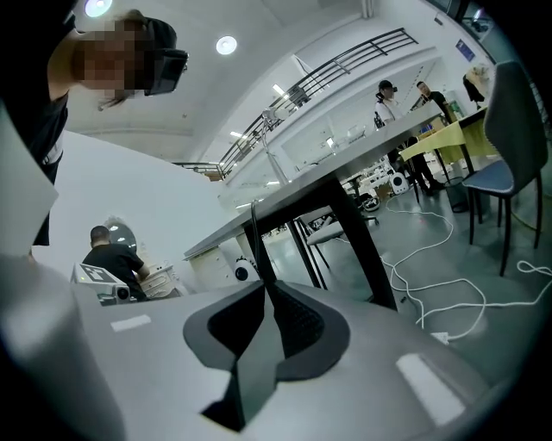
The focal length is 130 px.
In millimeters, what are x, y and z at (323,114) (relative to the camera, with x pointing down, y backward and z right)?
(-2392, -2397, 1172)

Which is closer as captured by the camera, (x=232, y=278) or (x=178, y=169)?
(x=232, y=278)

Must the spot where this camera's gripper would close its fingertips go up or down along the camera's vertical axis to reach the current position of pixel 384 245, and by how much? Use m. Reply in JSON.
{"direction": "down", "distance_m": 0.207}

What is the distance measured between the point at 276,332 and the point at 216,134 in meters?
6.182

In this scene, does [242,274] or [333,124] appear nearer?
[242,274]

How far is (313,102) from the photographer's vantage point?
7.638 ft

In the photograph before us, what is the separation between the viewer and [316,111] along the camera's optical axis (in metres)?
2.422

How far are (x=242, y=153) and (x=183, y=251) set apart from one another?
12.698ft

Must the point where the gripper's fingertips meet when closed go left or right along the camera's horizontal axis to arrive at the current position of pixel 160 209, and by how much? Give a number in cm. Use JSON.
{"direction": "left", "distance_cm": 157.6}

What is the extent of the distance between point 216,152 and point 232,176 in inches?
136.61

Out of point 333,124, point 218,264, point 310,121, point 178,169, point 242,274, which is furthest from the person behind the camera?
point 333,124

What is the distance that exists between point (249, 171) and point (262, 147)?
2.933 feet

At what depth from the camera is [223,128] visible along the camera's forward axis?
5.122 meters

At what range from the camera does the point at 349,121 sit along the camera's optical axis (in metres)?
3.041

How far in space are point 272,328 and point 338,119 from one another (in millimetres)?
4456

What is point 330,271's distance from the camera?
1.189 meters

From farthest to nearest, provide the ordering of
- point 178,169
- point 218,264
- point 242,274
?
point 178,169
point 242,274
point 218,264

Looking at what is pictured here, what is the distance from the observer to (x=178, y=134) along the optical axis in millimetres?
4503

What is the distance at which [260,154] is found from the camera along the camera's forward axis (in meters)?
3.546

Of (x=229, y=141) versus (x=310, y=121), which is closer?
(x=310, y=121)

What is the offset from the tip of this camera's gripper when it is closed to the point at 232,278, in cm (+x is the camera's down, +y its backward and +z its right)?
(66.1, -133.8, -45.9)

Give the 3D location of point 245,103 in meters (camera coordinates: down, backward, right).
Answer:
(-4.757, -4.309, -1.078)

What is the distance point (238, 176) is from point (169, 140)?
4099 millimetres

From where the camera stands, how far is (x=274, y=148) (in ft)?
10.670

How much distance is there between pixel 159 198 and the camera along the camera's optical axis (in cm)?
157.7

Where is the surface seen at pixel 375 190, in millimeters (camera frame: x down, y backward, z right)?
(-661, -2562, 2441)

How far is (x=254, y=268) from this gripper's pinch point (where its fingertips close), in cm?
160.9
